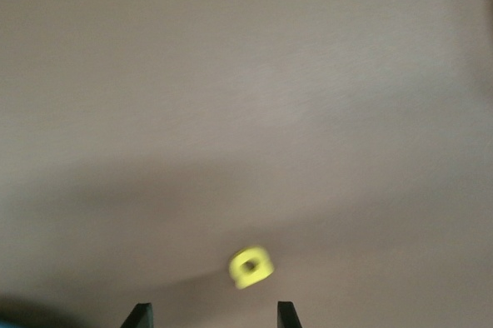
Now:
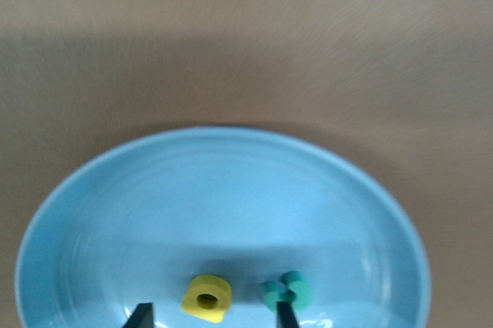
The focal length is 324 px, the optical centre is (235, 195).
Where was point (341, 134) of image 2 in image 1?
[0, 293]
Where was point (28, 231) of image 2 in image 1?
out of view
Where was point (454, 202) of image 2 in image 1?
[103, 311]
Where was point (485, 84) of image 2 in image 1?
[71, 241]
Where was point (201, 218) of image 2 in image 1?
out of view
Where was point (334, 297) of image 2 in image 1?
out of view
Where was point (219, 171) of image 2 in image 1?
out of view
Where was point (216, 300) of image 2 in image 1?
out of view
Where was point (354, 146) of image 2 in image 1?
[13, 297]
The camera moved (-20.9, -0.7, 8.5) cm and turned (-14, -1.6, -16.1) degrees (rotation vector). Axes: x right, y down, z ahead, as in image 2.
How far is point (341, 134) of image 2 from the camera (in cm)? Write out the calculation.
Same point in image 1: (0, 293)
Lens distortion: small
With the camera's turn undone = (0, 293) rotated by (14, 1.6, 16.1) degrees = (11, 147)
Shift in x = 11 - 341 = -330 px
Pixels from centre = 11 - 235 = -224 px
Depth = (focal length * move right - pixels from centre * move ahead) / shift = (324 * (-20.9) - (-224) * 8.5) / (-330) = (-6771.6 - (-1904)) / (-330) = -4867.6 / (-330) = 14.8 cm
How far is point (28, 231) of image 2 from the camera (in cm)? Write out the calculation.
Same point in image 1: out of view, so can't triangulate
Depth by eye ≈ 13.4 cm
